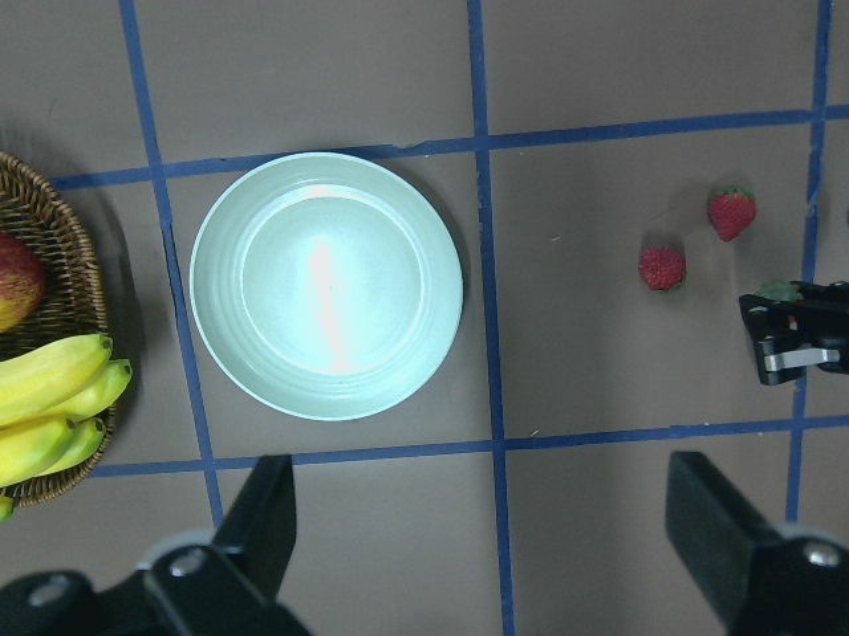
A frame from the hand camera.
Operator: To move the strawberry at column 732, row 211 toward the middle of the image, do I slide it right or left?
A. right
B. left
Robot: B
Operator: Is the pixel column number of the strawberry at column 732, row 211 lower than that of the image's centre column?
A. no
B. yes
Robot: A
